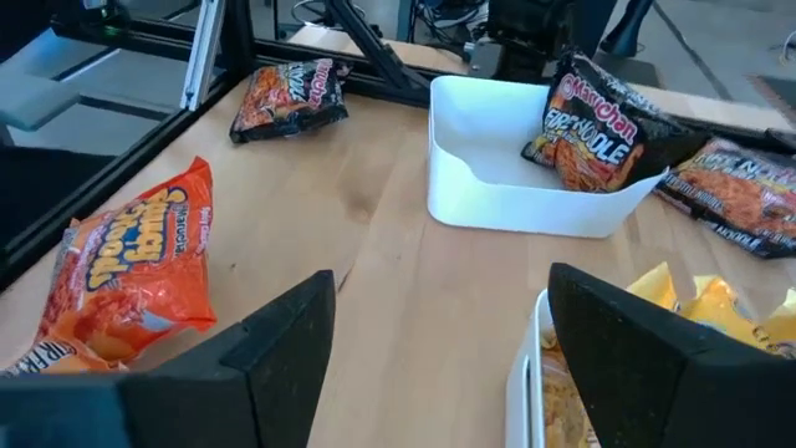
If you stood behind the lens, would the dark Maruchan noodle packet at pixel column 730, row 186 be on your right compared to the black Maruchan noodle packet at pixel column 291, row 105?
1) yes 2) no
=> 1)
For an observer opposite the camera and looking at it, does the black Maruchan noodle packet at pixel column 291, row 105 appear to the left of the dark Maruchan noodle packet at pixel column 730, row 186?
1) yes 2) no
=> 2)
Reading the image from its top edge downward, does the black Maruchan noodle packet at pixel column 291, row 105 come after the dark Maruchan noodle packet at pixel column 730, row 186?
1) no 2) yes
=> 1)
